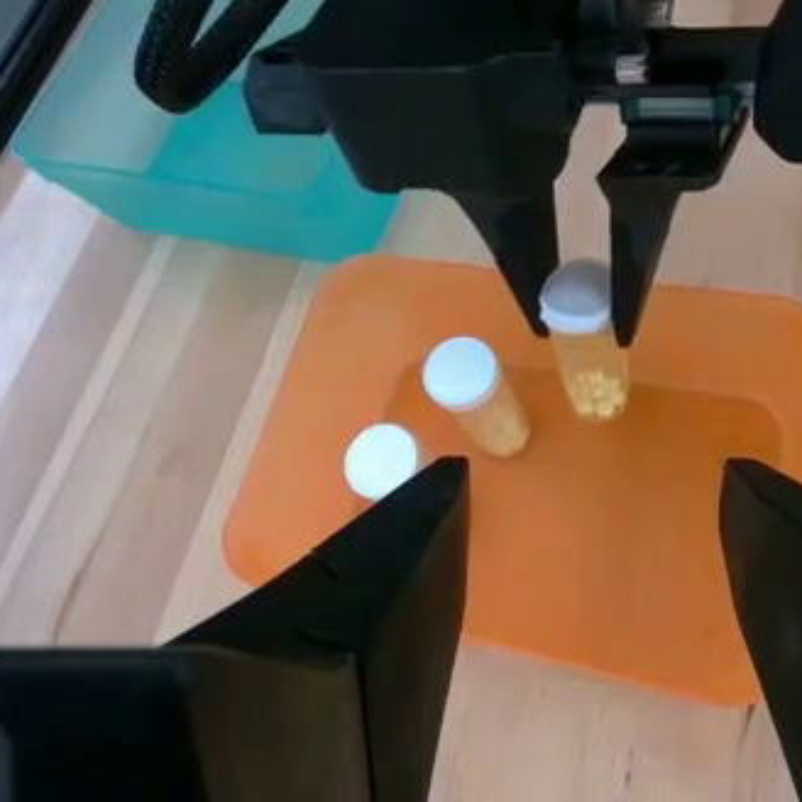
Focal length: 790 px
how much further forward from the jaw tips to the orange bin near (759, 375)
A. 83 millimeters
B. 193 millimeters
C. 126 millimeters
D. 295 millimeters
B
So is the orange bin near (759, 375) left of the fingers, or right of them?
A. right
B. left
A
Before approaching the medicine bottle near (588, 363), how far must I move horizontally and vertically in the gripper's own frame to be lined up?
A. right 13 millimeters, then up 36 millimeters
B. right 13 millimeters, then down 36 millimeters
B
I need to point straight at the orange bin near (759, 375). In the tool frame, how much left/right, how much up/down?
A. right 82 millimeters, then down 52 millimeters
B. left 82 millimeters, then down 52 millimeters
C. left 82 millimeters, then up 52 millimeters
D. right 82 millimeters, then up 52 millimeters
A
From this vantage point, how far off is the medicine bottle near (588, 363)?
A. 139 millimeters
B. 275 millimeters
B
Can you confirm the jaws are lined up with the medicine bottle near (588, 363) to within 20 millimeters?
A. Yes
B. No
B
